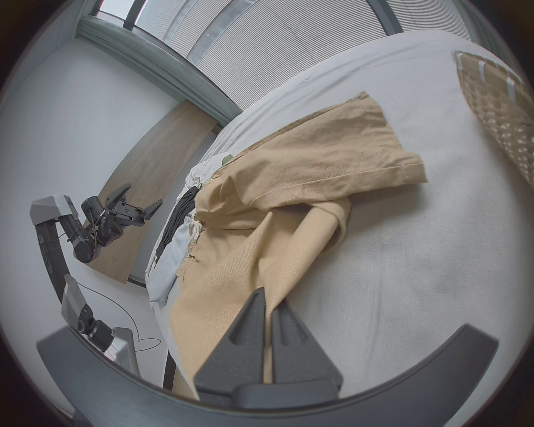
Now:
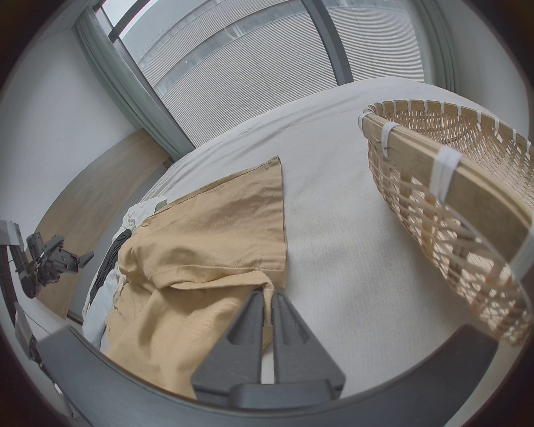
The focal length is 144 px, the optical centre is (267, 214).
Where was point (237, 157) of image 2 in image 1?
[310, 100]
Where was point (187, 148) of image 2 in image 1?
[235, 111]
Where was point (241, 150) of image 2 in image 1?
[310, 94]
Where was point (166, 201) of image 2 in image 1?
[231, 154]
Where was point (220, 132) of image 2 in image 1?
[267, 91]
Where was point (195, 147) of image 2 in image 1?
[244, 108]
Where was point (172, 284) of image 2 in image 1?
[312, 187]
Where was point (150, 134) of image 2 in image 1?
[195, 103]
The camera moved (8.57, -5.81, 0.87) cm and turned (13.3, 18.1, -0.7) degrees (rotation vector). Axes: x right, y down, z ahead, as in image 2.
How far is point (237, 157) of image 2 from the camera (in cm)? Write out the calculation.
Same point in image 1: (310, 100)
Lens distortion: too large to triangulate
Depth ≈ 38.3 cm
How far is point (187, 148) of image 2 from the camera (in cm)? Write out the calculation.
Same point in image 1: (235, 111)
Lens distortion: too large to triangulate
Depth ≈ 114.3 cm
